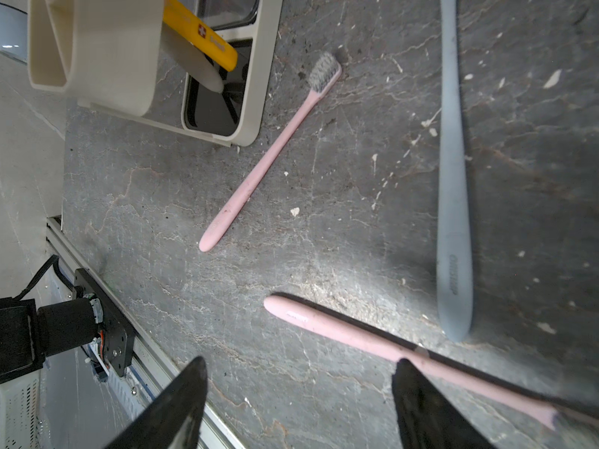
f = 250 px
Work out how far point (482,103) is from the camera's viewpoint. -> That's 12.0 cm.
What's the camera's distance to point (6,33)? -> About 32.8 cm from the camera.
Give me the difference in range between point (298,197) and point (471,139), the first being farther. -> The gap is 5.9 cm.
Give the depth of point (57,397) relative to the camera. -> Point (57,397) sits about 53.2 cm away.
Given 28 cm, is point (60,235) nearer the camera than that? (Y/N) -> N.
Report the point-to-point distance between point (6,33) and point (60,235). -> Just about 31.3 cm.
